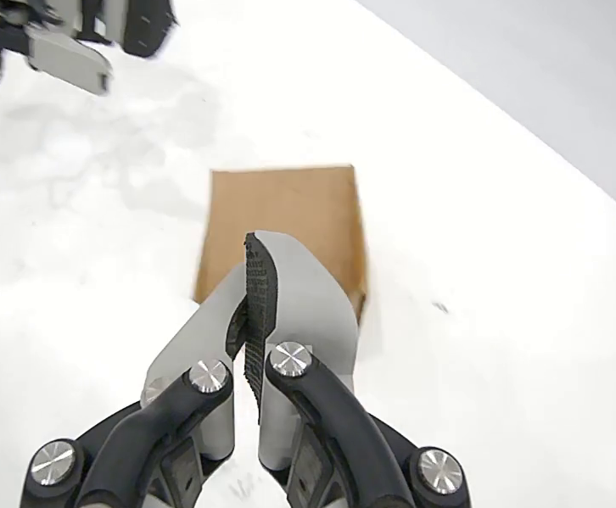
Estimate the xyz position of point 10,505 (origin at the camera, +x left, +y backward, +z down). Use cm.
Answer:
(19.0, -23.1, 16.1)

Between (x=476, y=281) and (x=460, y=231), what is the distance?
0.038 metres

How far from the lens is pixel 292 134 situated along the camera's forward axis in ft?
1.154

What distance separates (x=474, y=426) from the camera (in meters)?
0.242

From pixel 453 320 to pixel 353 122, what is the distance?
182 millimetres

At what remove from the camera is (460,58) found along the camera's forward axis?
1.375 metres

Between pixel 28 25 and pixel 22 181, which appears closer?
pixel 28 25

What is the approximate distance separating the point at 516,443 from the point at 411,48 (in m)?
0.333

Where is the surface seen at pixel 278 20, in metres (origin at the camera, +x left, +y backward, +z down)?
(0.036, -0.424, -0.242)

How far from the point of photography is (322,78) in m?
0.379

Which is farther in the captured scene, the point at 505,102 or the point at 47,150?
the point at 505,102

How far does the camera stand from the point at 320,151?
34.1 cm

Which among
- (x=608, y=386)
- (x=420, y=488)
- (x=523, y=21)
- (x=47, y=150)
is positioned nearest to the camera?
(x=420, y=488)

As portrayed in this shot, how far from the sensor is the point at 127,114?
38.0 cm

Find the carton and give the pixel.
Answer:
[287, 220]

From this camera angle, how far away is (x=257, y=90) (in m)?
0.380

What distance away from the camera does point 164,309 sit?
0.286 m

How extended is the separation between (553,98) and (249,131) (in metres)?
1.250
